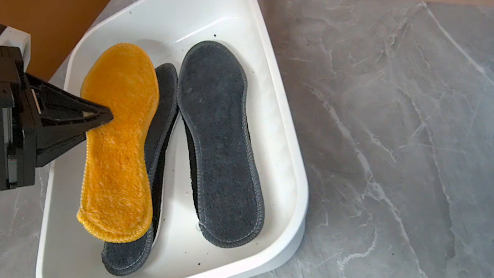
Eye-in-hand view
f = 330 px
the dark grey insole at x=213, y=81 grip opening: 0.064 metres.
